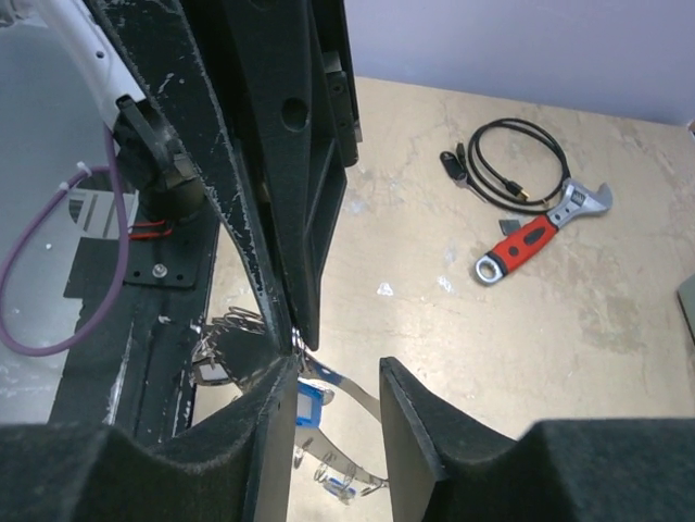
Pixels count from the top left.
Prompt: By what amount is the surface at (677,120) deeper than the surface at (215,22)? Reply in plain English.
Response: About 65.7 centimeters.

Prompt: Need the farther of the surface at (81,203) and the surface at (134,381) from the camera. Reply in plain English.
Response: The surface at (81,203) lies farther out.

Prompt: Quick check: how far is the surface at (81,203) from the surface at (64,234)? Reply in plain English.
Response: Close to 3.9 centimeters.

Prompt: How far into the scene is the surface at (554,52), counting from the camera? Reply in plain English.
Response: Estimated at 68.0 centimeters.

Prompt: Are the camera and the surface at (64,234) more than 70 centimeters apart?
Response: No.

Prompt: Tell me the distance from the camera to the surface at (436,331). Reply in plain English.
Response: 49.2 centimeters.

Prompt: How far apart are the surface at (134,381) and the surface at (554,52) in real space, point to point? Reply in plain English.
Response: 68.8 centimeters

